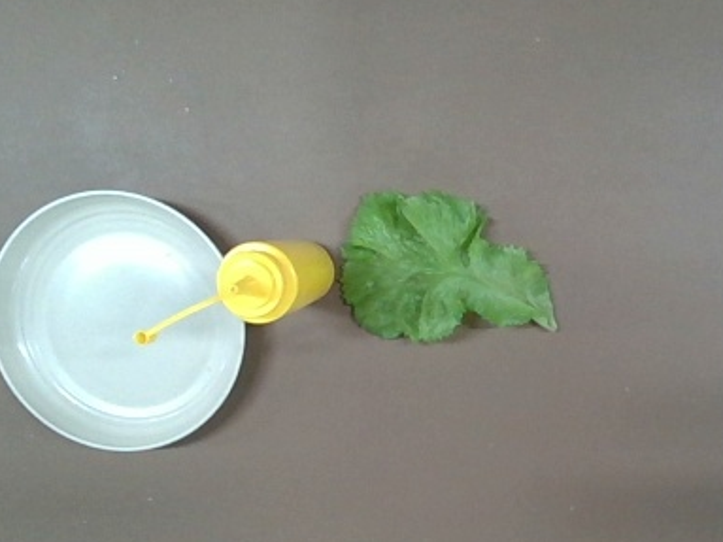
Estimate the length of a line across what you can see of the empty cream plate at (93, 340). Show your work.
Physical span ≈ 19.9 cm
Edges: (71, 194), (153, 447)
Apparent span = √((153 − 71)² + (447 − 194)²) = 266 px
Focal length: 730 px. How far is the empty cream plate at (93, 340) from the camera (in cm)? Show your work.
Distance from the camera = focal length × physical span ÷ apparent span = 730 × 19.9 ÷ 266 = 54.6 cm
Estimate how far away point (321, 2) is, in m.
0.53
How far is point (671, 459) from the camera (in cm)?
57.9
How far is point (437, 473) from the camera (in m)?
0.59
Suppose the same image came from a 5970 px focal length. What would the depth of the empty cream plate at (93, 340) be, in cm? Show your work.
Distance from the camera = focal length × physical span ÷ apparent span = 5970 × 19.9 ÷ 266 = 446.6 cm
